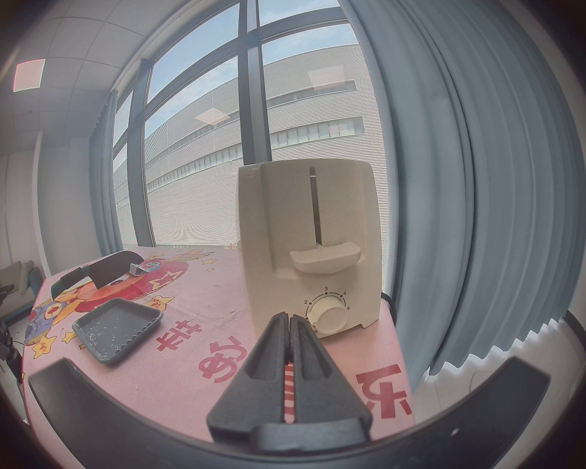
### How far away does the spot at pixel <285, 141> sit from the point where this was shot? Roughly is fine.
735 millimeters

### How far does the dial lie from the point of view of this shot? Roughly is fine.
116 millimeters

